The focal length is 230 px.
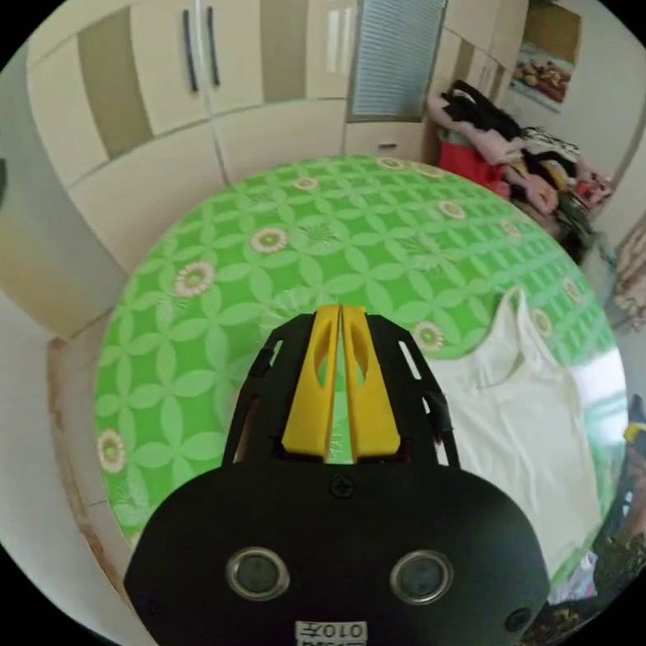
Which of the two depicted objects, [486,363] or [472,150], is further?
[472,150]

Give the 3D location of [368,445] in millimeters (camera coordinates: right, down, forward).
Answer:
(13, 36, 63)

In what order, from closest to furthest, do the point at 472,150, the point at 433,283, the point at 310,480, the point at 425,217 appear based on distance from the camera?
1. the point at 310,480
2. the point at 433,283
3. the point at 425,217
4. the point at 472,150

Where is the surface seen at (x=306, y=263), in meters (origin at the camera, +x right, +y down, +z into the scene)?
(-0.026, -0.093, 0.350)

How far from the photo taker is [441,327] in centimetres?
30.7

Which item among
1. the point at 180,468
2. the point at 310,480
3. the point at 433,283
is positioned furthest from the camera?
the point at 433,283

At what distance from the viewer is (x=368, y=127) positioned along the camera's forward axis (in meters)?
0.69

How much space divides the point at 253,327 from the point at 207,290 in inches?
4.01

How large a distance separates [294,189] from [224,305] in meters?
0.31

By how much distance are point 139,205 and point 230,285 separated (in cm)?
49.1

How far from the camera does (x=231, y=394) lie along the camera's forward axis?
0.26 metres

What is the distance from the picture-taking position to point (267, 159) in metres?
0.62

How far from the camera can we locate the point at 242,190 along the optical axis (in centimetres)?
44.8

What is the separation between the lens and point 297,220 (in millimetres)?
399

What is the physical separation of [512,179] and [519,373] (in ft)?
4.49

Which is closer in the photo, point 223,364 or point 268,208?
point 223,364

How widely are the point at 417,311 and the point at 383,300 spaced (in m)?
0.05

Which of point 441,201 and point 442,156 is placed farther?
point 442,156

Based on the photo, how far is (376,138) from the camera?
0.74 m

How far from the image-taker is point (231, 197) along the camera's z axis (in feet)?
1.42

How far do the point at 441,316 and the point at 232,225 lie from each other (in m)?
0.39

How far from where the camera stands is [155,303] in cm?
30.9

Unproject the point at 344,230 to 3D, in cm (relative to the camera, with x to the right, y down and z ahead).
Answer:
(3.8, -16.5, 39.0)
